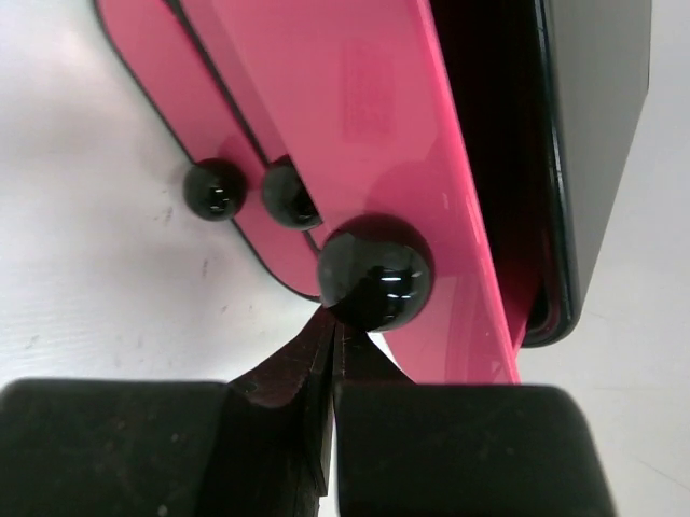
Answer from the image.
<question>What distance is the pink drawer located at <357, 108> from the camera at (inches)? Format: JSON</question>
<answer>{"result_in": 3.8}</answer>
<question>How much farther from the viewer is the spot at pixel <626, 388> than the spot at pixel <356, 145> (inches)? Format: JSON</question>
<answer>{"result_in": 10.8}</answer>
<question>Compare the depth of the spot at pixel <620, 305> and the spot at pixel <142, 285>; which is closer to the camera? Format: JSON</question>
<answer>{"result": "spot at pixel <142, 285>"}</answer>
<question>Using depth, how far is the spot at pixel <356, 145> from the pink drawer located at <357, 108> (inches)? Format: JSON</question>
<answer>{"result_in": 0.4}</answer>
<question>I'd like to know the distance between the spot at pixel <620, 305> and the spot at pixel <315, 124>. Report lengths in inches. Format: JSON</question>
<answer>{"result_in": 15.0}</answer>
<question>What depth does the camera see the spot at pixel <470, 213> at (inches)? Format: JSON</question>
<answer>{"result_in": 4.0}</answer>
<question>So how far away from us is the spot at pixel <621, 382> in this picture (inches)? Format: JSON</question>
<answer>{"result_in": 15.0}</answer>
<question>Quick one: depth of the spot at pixel <315, 124> (inches)? Format: JSON</question>
<answer>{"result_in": 4.1}</answer>
